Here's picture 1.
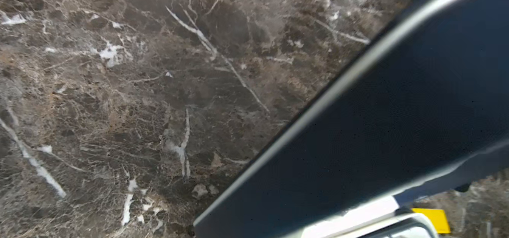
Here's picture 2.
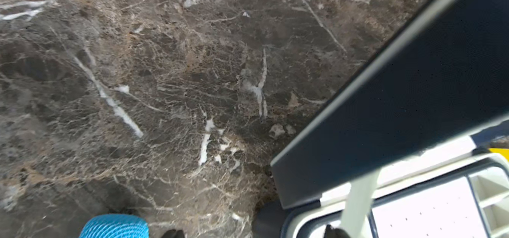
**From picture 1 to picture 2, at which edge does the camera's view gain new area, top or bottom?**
Bottom.

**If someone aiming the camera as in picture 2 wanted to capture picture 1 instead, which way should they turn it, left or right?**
Right.

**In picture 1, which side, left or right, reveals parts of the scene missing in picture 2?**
Right.

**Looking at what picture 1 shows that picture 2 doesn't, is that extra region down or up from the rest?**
Up.

